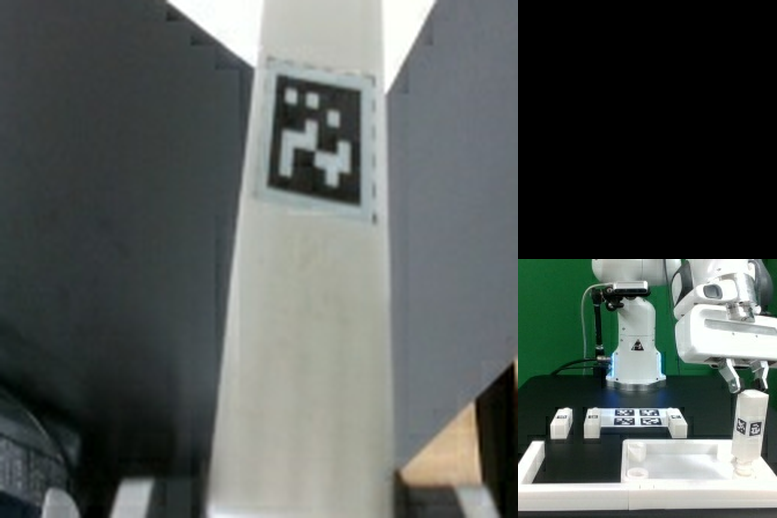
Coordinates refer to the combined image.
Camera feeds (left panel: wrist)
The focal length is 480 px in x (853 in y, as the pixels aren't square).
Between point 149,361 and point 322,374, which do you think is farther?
point 149,361

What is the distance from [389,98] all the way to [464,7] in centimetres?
4.1

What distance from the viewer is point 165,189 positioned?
286mm

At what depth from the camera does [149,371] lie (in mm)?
389

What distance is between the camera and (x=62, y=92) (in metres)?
0.26

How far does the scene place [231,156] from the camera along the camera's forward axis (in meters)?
0.27

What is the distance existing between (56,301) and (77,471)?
134mm

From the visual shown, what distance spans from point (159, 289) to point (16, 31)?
128 millimetres

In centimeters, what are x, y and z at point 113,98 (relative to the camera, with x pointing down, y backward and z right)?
(-4.8, -25.9, -7.8)

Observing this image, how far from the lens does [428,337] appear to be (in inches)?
12.54

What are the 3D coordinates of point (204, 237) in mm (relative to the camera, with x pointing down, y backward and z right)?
(-8, -302, -34)

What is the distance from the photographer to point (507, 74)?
0.718ft

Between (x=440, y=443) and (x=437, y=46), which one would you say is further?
(x=440, y=443)

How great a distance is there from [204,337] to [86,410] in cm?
14.5

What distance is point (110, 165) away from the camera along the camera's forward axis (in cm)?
28.3

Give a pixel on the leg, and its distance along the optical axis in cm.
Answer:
(304, 319), 9.3 cm

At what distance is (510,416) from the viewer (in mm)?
840

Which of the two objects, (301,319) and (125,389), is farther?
(125,389)
